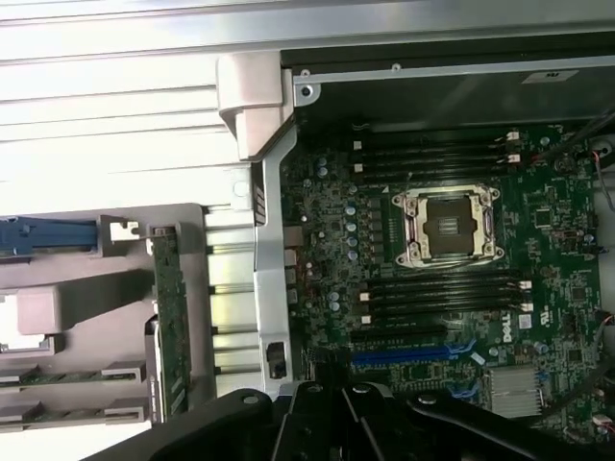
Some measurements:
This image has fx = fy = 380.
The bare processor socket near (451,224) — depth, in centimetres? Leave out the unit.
35.3

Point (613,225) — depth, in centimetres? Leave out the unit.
36.2

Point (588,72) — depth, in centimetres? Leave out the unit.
24.4

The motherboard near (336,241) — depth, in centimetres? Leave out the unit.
35.4

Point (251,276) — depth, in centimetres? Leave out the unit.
37.1

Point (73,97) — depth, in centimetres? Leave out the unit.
37.1

